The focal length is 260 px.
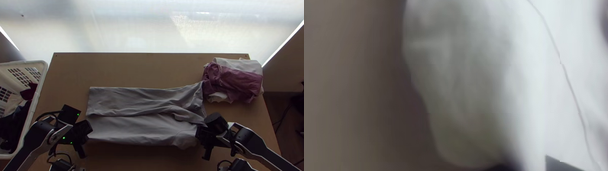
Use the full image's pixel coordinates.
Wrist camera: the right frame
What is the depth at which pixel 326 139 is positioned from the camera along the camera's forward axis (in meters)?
0.209

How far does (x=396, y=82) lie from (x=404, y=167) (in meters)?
0.066

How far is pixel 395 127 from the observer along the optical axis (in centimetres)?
20.1

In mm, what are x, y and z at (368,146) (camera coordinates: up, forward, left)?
(-47, 202, 73)

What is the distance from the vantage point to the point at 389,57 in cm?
21.4

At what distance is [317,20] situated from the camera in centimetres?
23.7

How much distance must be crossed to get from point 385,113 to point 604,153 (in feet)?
0.558

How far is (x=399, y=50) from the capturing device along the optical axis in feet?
0.701

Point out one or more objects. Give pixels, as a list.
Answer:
- shirt (490, 63)

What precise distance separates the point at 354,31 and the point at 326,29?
36 mm

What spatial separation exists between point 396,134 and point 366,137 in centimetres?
2.7

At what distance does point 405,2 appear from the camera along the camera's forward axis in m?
0.223

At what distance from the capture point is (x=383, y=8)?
22.5cm

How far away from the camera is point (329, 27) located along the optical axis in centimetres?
23.2

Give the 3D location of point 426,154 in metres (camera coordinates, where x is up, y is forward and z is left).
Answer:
(-0.051, 0.193, 0.024)
